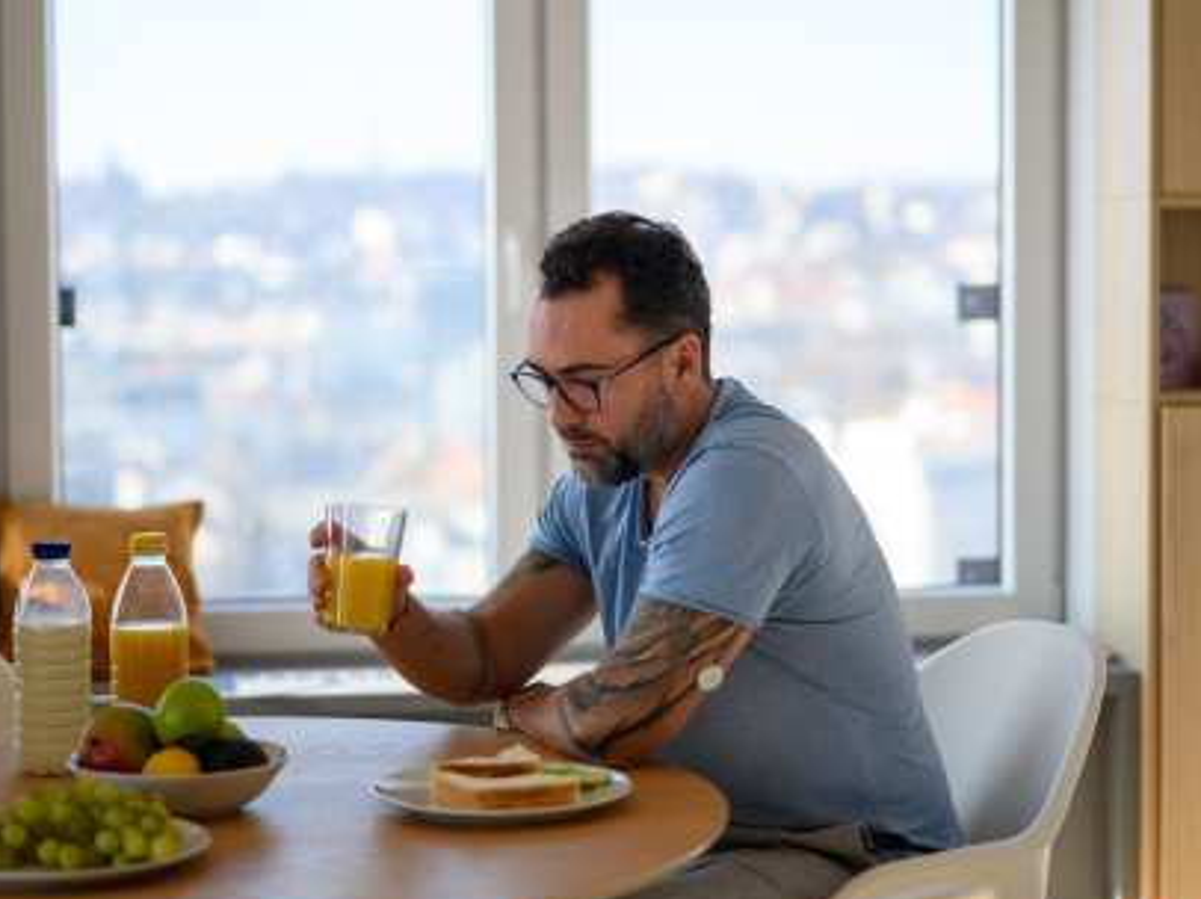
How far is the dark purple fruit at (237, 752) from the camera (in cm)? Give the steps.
Edge pixels: (198, 758), (264, 749)
Actual span ≈ 6.5 cm
Span in the image = √((264 − 198)² + (758 − 749)²) = 67 px
Focal length ≈ 1620 px
Depth = focal length × actual span ÷ span in the image = 1620 × 6.5 ÷ 67 = 157.2 cm
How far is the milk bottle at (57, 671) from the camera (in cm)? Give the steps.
Edge pixels: (52, 540), (52, 774)
Actual span ≈ 25.1 cm
Span in the image = 774 − 540 = 234 px
Depth = focal length × actual span ÷ span in the image = 1620 × 25.1 ÷ 234 = 173.8 cm
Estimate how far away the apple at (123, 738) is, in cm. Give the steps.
Edge pixels: (81, 743), (160, 743)
Actual span ≈ 7.8 cm
Span in the image = 160 − 81 = 79 px
Depth = focal length × actual span ÷ span in the image = 1620 × 7.8 ÷ 79 = 159.9 cm
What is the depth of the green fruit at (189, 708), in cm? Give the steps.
Edge pixels: (153, 714), (225, 713)
Actual span ≈ 7.1 cm
Span in the image = √((225 − 153)² + (714 − 713)²) = 72 px
Depth = focal length × actual span ÷ span in the image = 1620 × 7.1 ÷ 72 = 159.8 cm
